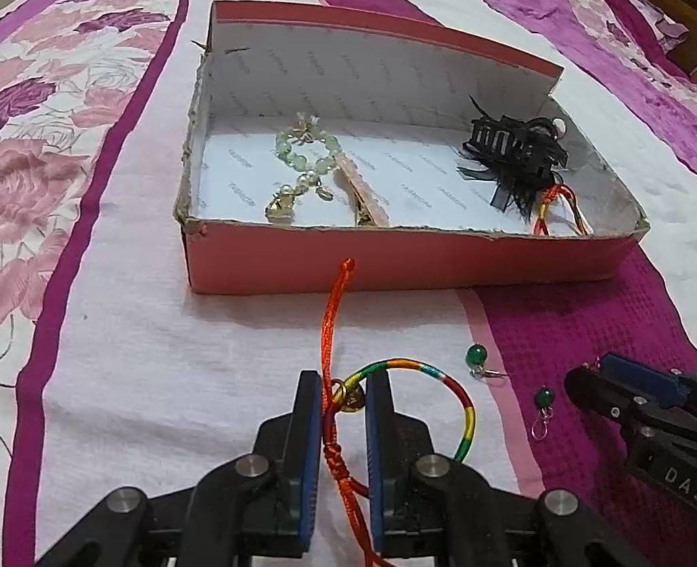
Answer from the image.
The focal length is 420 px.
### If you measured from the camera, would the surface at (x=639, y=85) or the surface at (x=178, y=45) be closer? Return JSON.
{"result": "surface at (x=178, y=45)"}

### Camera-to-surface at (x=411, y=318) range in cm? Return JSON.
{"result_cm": 19.4}

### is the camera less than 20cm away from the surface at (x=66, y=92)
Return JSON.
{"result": false}

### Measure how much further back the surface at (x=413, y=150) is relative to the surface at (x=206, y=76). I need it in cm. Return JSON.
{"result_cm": 6.1}

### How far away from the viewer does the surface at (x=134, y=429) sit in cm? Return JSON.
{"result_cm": 13.6}

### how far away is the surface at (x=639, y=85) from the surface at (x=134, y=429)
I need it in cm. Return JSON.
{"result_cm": 102.6}

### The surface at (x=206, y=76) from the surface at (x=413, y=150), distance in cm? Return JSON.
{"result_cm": 15.1}

